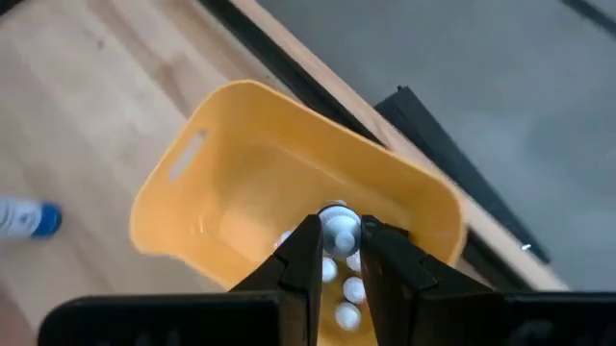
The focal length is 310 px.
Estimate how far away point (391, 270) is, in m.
0.07
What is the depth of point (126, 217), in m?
0.29
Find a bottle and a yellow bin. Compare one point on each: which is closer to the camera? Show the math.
Bottle: pixel (31, 219), depth ≈ 26.7 cm
Yellow bin: pixel (262, 160), depth ≈ 29.5 cm
Compare the depths: 26.7 < 29.5
Closer to the camera: bottle
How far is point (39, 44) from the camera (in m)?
0.35
